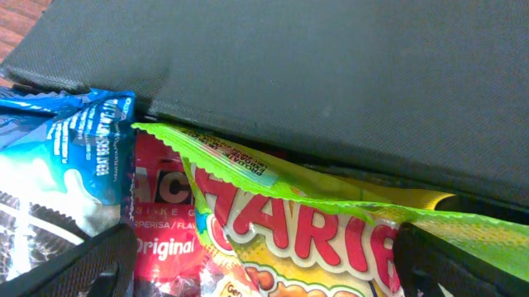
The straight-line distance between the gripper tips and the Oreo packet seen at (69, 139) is 69 millimeters.
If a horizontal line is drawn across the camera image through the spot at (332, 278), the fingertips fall above it.
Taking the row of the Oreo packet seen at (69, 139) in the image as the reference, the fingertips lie below it.
